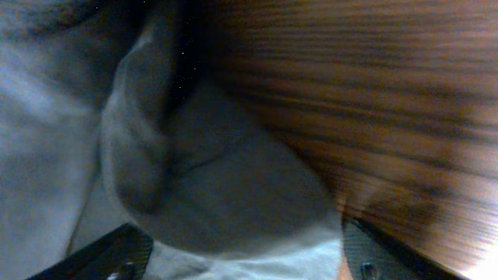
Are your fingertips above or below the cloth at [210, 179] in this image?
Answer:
Below
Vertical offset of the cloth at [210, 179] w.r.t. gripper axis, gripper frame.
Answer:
Up: 1.5 centimetres
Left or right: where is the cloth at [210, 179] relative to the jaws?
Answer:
Left
